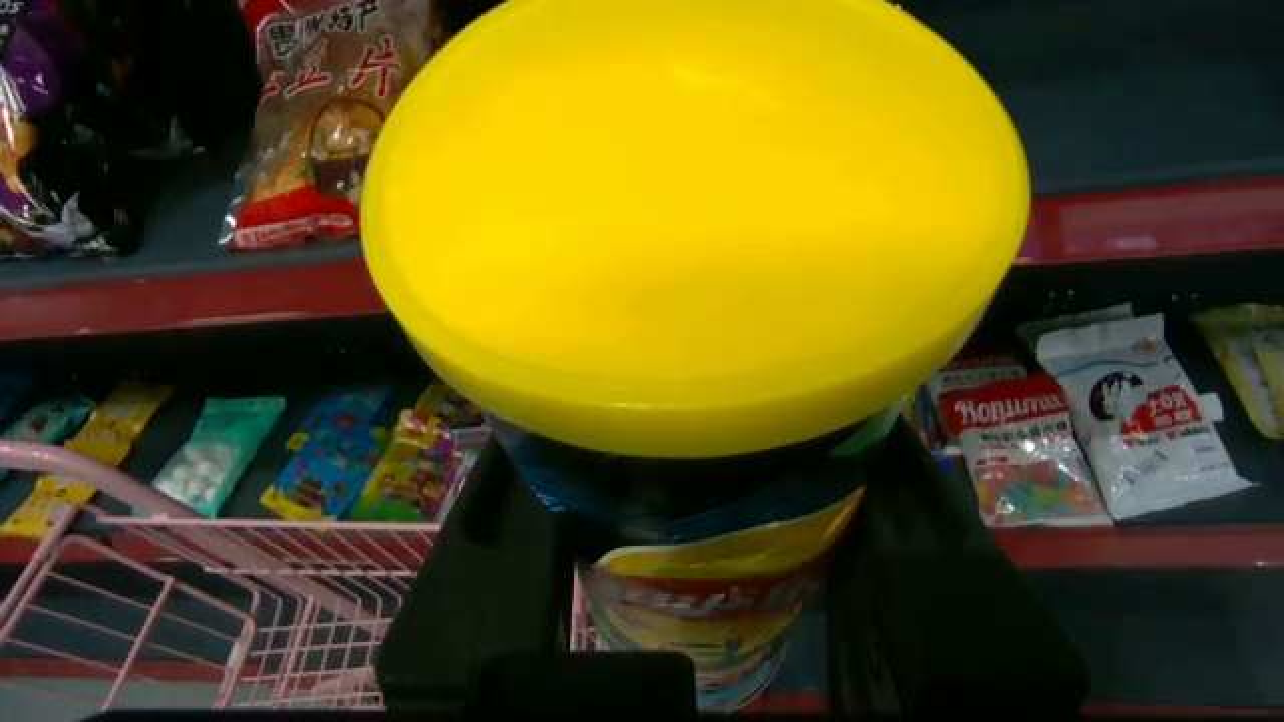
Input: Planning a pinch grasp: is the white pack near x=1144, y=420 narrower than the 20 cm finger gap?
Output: yes
